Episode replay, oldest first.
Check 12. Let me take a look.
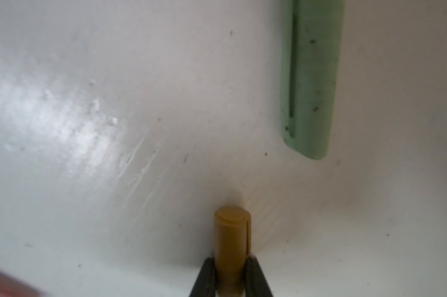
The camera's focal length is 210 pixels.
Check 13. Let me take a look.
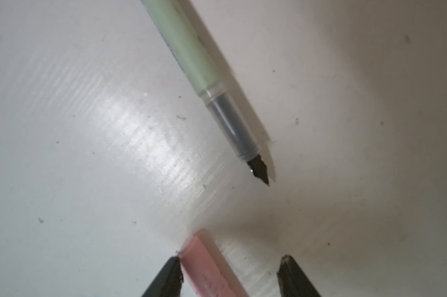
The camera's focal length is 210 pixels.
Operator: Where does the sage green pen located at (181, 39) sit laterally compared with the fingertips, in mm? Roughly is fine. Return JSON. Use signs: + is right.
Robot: {"right_mm": -16}
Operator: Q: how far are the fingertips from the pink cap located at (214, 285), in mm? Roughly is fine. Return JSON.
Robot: {"answer_mm": 14}
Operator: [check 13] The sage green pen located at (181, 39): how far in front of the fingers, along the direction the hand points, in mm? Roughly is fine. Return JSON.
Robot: {"answer_mm": 23}
